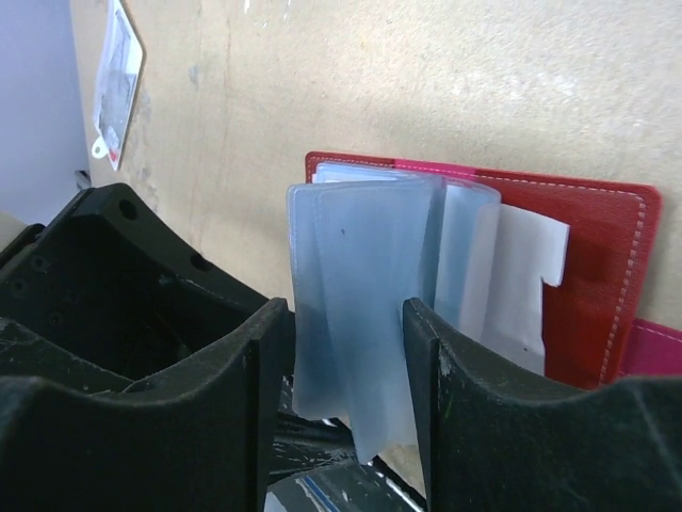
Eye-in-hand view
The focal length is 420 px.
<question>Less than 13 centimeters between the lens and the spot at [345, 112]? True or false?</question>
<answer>False.</answer>
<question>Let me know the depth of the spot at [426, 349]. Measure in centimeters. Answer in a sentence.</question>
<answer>The camera is separated from the spot at [426, 349] by 10.6 centimeters.</answer>
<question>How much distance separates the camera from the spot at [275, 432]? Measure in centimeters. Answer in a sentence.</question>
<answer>Relative to the camera, the spot at [275, 432] sits at a depth of 13.7 centimeters.</answer>
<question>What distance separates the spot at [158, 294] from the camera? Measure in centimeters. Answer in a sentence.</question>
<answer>The spot at [158, 294] is at a depth of 15.8 centimeters.</answer>
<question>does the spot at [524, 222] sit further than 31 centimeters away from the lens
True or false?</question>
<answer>False.</answer>
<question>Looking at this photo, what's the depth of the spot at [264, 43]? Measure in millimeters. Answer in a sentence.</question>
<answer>In camera coordinates, the spot at [264, 43] has a depth of 239 millimeters.</answer>
